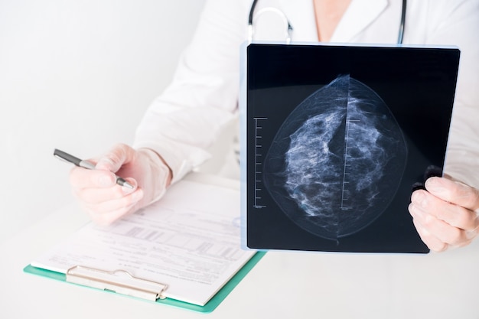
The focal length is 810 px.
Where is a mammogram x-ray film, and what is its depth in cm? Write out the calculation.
Position in the image: (342, 144)
Endpoints: (256, 248), (420, 47)
Size in the image = √((420 - 256)² + (248 - 47)²) = 259 px
True size ≈ 29.9 cm
Depth = focal length × true size / size in the image = 810 × 29.9 / 259 = 93.5 cm
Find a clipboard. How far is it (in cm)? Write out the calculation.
Position in the image: (140, 284)
Endpoints: (25, 270), (232, 288)
Size in the image = √((232 - 25)² + (288 - 270)²) = 208 px
True size ≈ 24.6 cm
Depth = focal length × true size / size in the image = 810 × 24.6 / 208 = 95.8 cm
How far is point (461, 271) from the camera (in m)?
1.01
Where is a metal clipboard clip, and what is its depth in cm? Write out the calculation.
Position in the image: (116, 282)
Endpoints: (66, 271), (164, 292)
Size in the image = √((164 - 66)² + (292 - 271)²) = 100 px
True size ≈ 11.8 cm
Depth = focal length × true size / size in the image = 810 × 11.8 / 100 = 95.6 cm
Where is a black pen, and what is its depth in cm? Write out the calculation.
Position in the image: (86, 165)
Endpoints: (53, 151), (133, 187)
Size in the image = √((133 - 53)² + (187 - 151)²) = 88 px
True size ≈ 11.7 cm
Depth = focal length × true size / size in the image = 810 × 11.7 / 88 = 107.7 cm
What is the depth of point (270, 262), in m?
1.02
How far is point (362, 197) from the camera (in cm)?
95.6
